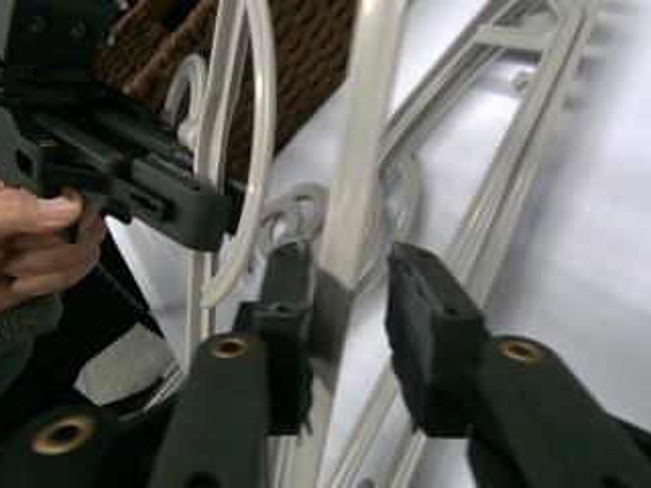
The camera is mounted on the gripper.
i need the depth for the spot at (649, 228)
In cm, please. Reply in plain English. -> From the lens, the spot at (649, 228) is about 18.5 cm away.
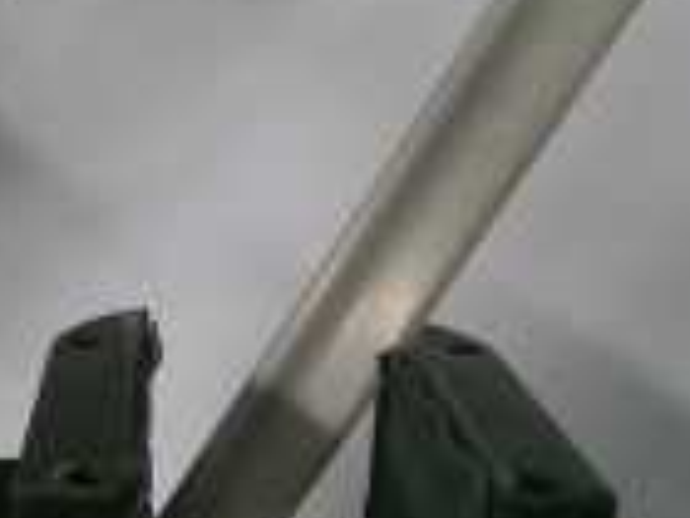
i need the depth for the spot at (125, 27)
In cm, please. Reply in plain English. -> From the lens, the spot at (125, 27) is about 17.4 cm away.
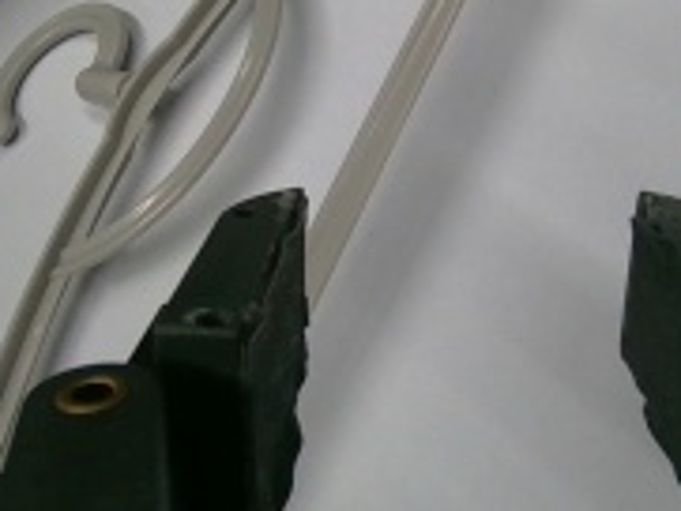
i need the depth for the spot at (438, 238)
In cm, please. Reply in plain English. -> From the lens, the spot at (438, 238) is about 20.2 cm away.
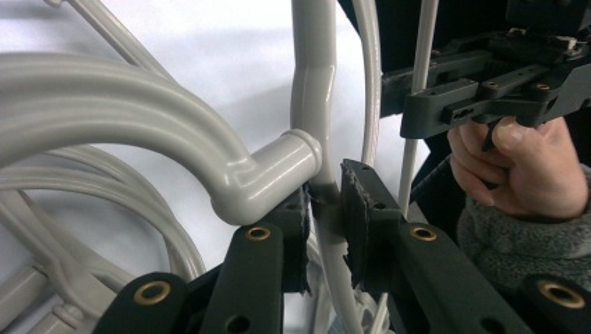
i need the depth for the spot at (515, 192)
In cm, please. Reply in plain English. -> From the lens, the spot at (515, 192) is about 24.8 cm away.
